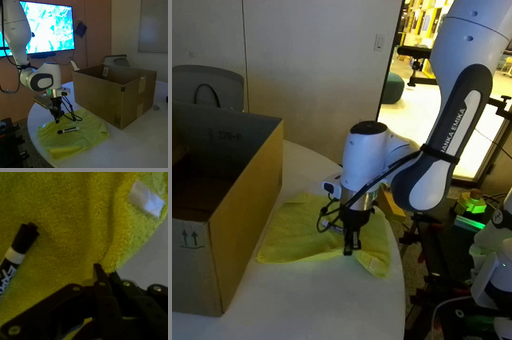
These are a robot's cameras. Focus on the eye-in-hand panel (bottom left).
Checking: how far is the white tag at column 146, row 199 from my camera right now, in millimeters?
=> 145 mm.
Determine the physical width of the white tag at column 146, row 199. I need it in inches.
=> 0.6 in.
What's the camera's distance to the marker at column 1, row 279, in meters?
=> 0.172 m.
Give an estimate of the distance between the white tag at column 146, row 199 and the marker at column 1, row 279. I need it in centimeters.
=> 14.3 cm.
